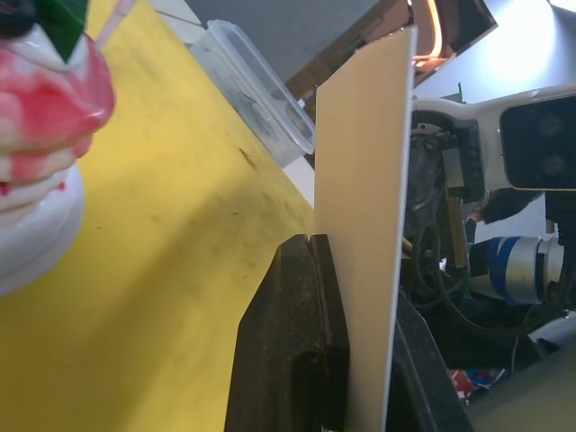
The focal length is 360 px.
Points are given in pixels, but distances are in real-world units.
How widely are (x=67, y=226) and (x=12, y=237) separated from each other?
2.1cm

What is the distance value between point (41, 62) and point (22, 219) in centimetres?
5.8

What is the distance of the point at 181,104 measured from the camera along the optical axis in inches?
12.15

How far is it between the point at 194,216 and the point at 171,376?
0.356 feet

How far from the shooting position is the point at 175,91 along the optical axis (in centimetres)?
31.3

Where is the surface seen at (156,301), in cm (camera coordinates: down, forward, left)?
(4.0, 16.8, 6.4)

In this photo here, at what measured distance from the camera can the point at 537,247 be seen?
1.071ft

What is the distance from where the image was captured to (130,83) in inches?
10.07

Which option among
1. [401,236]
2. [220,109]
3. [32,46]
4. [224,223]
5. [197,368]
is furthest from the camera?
[220,109]

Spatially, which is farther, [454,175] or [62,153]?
[454,175]

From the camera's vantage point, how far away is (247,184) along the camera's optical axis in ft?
1.086

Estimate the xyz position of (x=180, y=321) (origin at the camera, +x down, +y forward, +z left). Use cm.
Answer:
(5.1, 17.3, 5.4)

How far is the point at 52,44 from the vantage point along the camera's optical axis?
0.091 meters

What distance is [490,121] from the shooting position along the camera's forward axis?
6.94 inches

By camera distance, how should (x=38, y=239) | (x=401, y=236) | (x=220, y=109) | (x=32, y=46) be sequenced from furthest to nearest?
(x=220, y=109) > (x=38, y=239) > (x=32, y=46) > (x=401, y=236)

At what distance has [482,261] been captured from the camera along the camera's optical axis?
349 mm

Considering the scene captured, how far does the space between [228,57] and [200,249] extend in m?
0.297

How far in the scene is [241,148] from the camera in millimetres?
377

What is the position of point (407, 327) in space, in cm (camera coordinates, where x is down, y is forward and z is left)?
(2.0, 6.3, -2.1)

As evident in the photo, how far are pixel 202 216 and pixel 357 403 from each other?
0.198m

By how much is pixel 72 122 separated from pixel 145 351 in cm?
9.6

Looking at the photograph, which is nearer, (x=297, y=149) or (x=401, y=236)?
(x=401, y=236)

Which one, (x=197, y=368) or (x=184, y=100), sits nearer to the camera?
(x=197, y=368)
